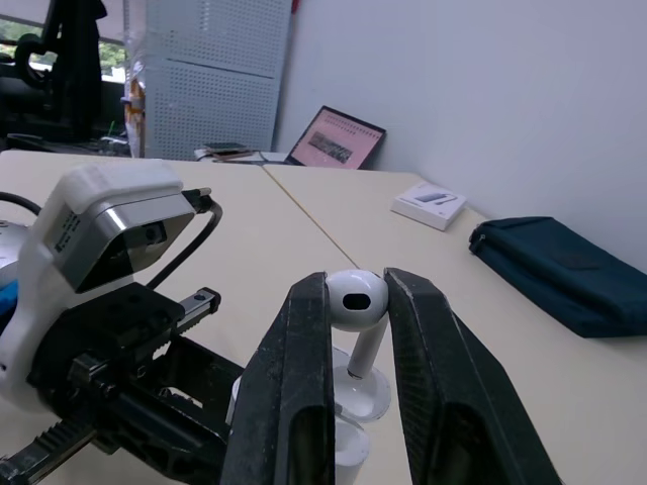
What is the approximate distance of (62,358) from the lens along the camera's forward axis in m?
0.15

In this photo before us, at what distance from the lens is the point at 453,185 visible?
80.8 centimetres

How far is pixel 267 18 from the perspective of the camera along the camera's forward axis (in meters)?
1.19

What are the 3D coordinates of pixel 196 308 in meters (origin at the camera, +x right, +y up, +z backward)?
(-0.065, -0.032, -0.199)

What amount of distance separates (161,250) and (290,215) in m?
0.40

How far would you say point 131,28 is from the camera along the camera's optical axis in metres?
1.32

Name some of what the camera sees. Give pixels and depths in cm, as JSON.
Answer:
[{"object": "open case", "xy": [354, 405], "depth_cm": 11.6}]

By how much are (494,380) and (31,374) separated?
0.550ft

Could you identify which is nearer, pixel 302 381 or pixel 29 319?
pixel 302 381

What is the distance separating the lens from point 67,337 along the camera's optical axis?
0.496 feet

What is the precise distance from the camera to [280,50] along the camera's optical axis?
1.25 meters

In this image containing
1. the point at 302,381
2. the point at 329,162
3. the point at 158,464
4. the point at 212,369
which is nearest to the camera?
the point at 302,381

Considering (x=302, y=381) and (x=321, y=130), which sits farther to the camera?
(x=321, y=130)

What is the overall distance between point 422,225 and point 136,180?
1.799 ft

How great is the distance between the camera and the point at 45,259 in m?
0.14

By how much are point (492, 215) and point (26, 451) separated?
0.75 m

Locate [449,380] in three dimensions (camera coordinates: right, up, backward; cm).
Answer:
(2.0, -2.1, -6.2)

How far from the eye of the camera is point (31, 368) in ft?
0.50
